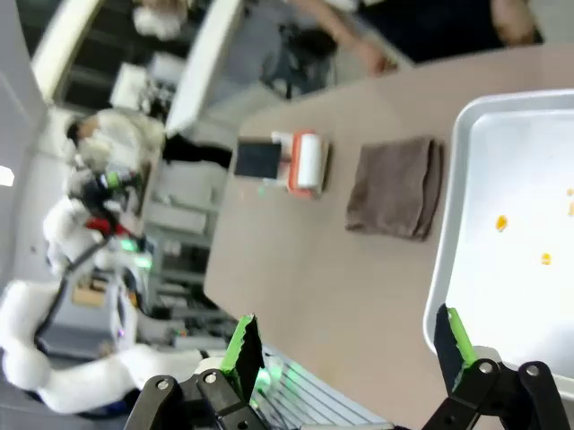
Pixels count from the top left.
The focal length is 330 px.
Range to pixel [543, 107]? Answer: 306 millimeters
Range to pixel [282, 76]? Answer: 2016 millimeters
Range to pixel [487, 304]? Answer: 343 millimeters
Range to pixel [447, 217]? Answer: 391 millimeters
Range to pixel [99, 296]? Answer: 2777 millimeters
